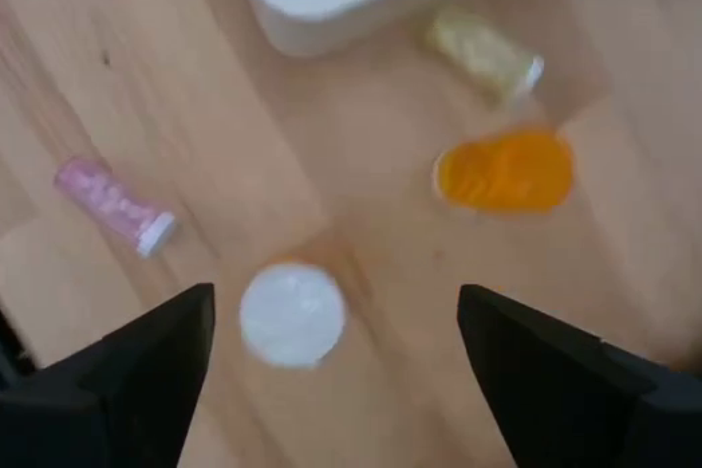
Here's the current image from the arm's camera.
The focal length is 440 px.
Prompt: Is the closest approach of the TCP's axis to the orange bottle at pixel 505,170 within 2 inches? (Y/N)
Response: N

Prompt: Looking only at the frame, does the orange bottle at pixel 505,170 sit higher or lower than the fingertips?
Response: higher

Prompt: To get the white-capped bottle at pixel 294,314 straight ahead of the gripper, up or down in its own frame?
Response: down

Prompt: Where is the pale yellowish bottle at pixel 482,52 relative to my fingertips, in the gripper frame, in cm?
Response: 8.9 centimeters to the right, 6.2 centimeters up, 16.3 centimeters forward

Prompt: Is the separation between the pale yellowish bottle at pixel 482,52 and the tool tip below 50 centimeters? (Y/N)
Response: Y

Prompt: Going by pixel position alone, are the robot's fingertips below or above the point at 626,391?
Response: above

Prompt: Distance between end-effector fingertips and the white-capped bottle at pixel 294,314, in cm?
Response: 8.2 centimeters

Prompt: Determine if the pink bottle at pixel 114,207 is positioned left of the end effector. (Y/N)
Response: Y

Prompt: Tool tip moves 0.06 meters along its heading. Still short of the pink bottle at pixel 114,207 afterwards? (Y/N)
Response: Y

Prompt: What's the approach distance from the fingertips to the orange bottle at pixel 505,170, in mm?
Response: 100 millimeters

